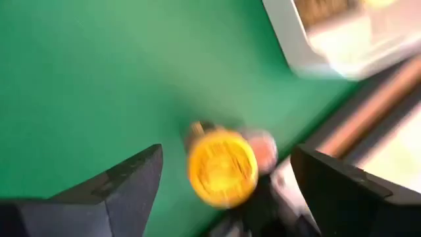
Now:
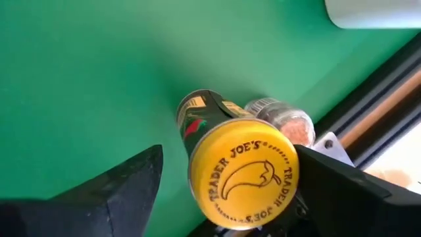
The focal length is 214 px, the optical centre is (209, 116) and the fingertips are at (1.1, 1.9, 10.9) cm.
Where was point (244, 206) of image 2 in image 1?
[221, 187]
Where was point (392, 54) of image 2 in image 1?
[337, 103]
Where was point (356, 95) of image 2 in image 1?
[314, 132]
